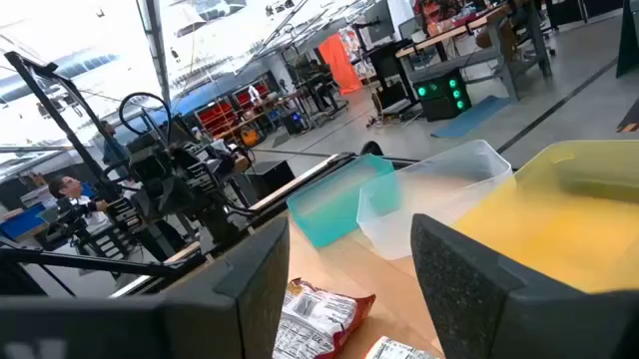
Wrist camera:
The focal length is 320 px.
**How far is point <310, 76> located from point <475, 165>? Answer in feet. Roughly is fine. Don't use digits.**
thirteen feet

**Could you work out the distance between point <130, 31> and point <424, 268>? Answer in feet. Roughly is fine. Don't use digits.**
thirteen feet

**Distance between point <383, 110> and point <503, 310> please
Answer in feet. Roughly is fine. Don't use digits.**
twelve feet

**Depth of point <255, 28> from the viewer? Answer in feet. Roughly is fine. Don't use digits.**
thirteen feet

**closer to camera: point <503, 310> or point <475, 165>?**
point <503, 310>

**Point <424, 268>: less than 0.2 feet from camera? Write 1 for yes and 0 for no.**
0

